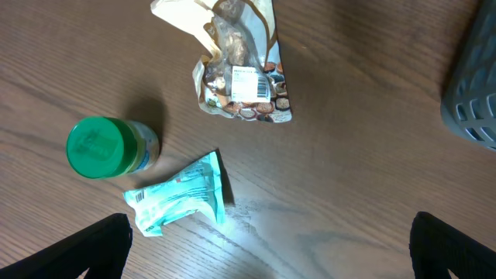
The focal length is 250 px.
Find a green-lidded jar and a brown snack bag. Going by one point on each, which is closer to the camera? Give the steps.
Green-lidded jar: at (97, 145), depth: about 25.6 cm
Brown snack bag: at (239, 74), depth: about 29.2 cm
Comparison: 25.6 < 29.2
Closer: green-lidded jar
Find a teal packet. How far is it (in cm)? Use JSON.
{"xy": [182, 194], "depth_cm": 28.6}
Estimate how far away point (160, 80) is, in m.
0.340
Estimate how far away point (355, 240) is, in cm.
30.8
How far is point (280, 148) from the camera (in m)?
0.321
